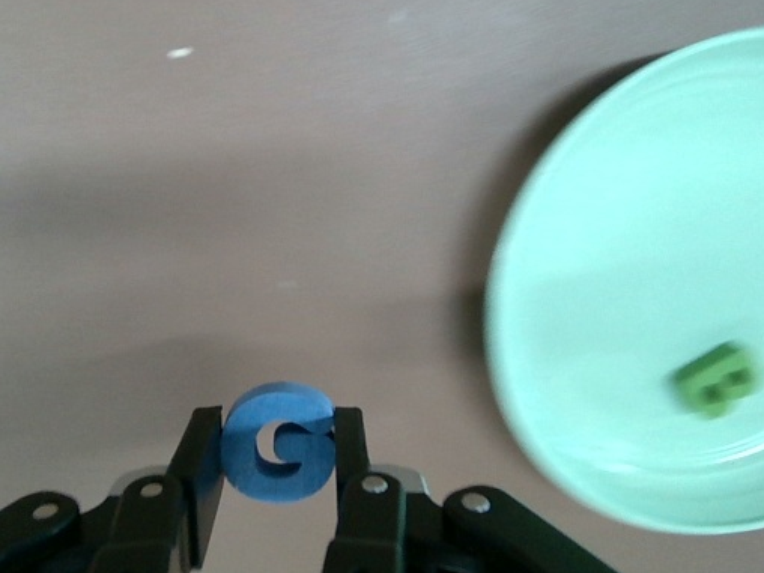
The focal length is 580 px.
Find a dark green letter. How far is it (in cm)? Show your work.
Pixel: (715, 379)
Edges: (683, 402), (752, 359)
Size in pixels = √((752 - 683)² + (402 - 359)²) = 81 px
Real size ≈ 3.2 cm
Distance = focal length × real size / size in pixels = 580 × 3.2 / 81 = 22.9 cm
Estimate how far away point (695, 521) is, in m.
0.238
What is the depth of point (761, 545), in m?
0.268
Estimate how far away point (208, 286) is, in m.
0.232
